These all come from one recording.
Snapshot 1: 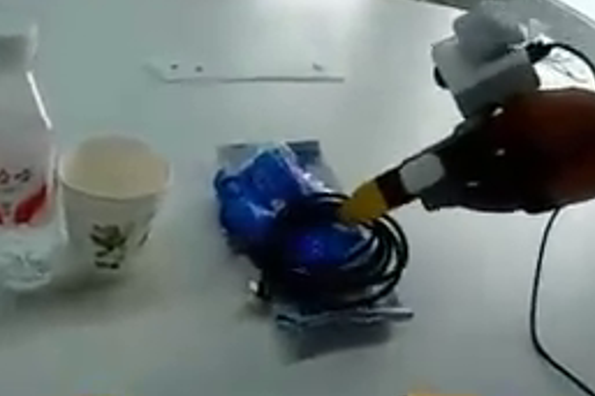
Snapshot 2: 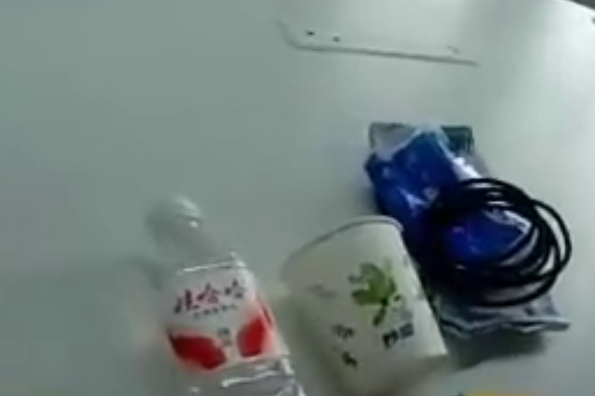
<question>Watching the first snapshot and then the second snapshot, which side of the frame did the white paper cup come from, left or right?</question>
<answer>left</answer>
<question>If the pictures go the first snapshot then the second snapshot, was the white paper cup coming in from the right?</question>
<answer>no</answer>
